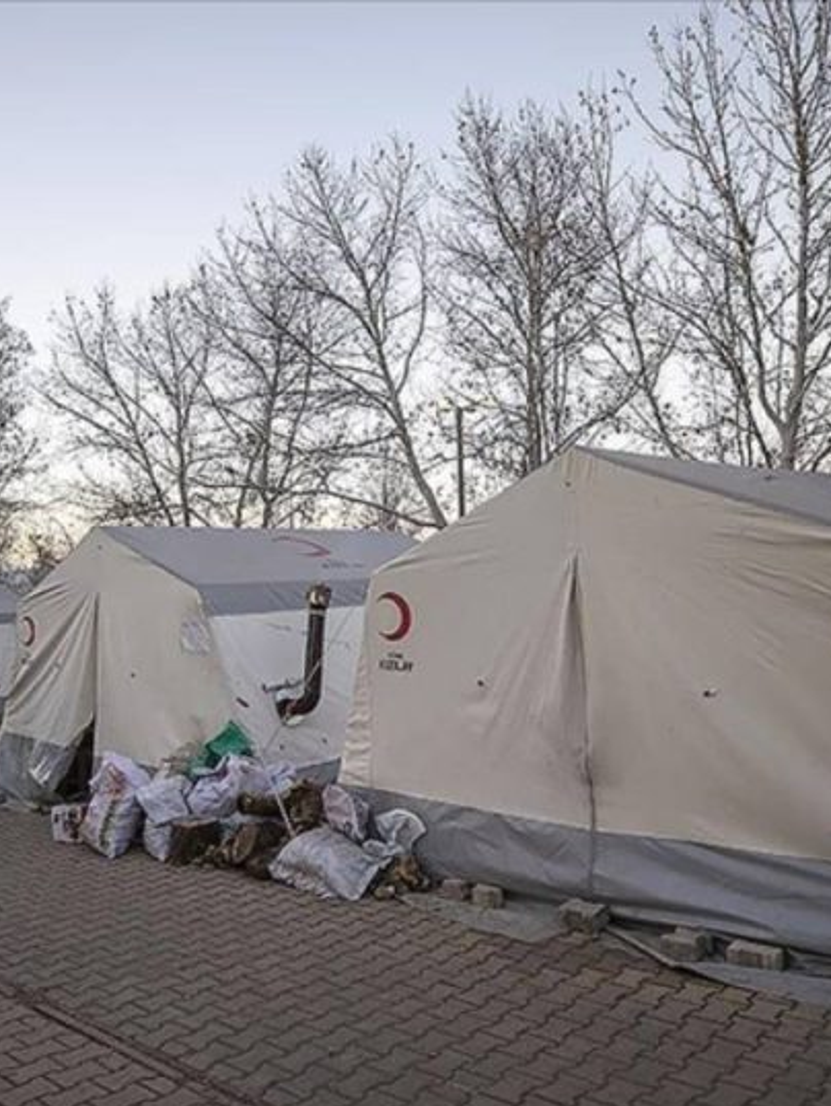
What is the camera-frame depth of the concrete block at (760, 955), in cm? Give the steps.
Opposite edges: (724, 950), (789, 961)
Physical span parallel to the image plane ≈ 33.8 cm
Span in the image = √((789 − 724)² + (961 − 950)²) = 66 px
Focal length ≈ 970 px
Depth = focal length × physical span ÷ span in the image = 970 × 33.8 ÷ 66 = 496.8 cm
